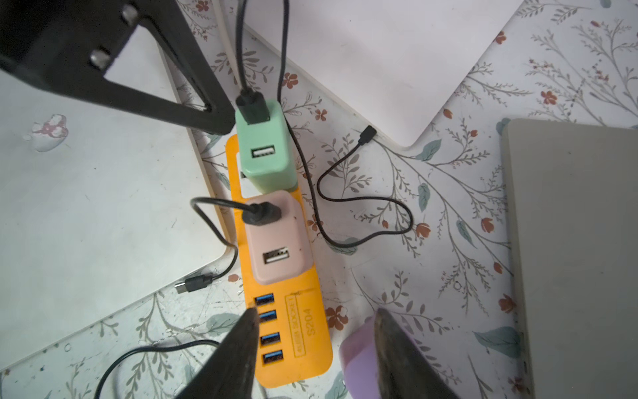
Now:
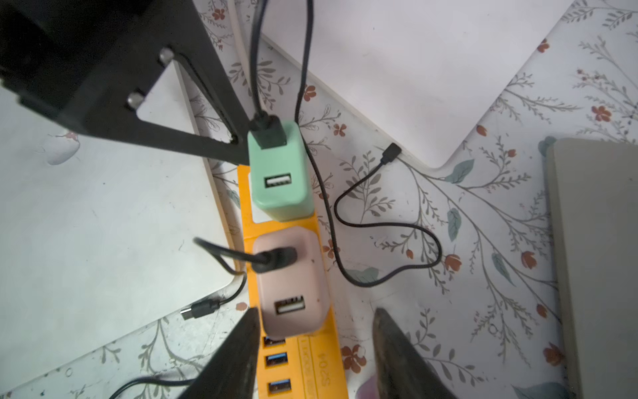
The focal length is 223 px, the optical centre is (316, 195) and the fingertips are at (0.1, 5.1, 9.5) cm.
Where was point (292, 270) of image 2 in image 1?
[277, 226]
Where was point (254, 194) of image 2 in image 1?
[241, 164]
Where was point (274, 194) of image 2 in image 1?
[260, 163]
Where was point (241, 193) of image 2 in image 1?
[229, 171]
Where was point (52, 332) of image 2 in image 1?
[49, 308]
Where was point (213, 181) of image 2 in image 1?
[203, 164]
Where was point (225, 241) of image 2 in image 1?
[216, 217]
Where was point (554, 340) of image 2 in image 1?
[508, 292]
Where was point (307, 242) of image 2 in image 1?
[290, 203]
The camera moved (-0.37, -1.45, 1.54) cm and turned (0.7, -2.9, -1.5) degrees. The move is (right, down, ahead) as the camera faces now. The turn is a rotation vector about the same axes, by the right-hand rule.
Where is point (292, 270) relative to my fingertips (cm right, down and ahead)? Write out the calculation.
Same point in image 1: (277, 226)
Lens distortion: small
With the camera's turn undone = (277, 226) rotated by (-0.7, 2.9, 1.5) degrees = (288, 228)
Shift in y = 228 - 270 = -42 px
Pixels from centre = 228 - 195 = 33 px
Depth = (focal length · move down - pixels from centre · move ahead) / shift = (223 · (-1.45) - 33 · 1.54) / (-42) = (-323.35 - 50.82) / (-42) = -374.17 / (-42) = 8.9 cm
Right of the camera ≈ -1.0 cm
Down from the camera ≈ 2.8 cm
From the fingertips = (right, down, depth) - fingertips = (-1.0, 2.8, 8.9) - (0.1, 5.1, 9.5) = (-1.1, -2.3, -0.6) cm
Would closing now pinch that exact spot? no
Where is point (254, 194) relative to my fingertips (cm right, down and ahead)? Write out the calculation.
Same point in image 1: (241, 164)
Lens distortion: small, but non-square pixels can throw off triangulation
Estimated depth ≈ 10.1 cm
Right of the camera = (x - centre x) · depth / focal length = (254 - 316) · 10.1 / 223 = -2.8 cm
Down from the camera = (y - centre y) · depth / focal length = (194 - 195) · 10.1 / 223 = 0.0 cm
From the fingertips = (right, down, depth) - fingertips = (-2.8, 0.0, 10.1) - (0.1, 5.1, 9.5) = (-2.9, -5.1, 0.6) cm
Would closing now pinch that exact spot? no
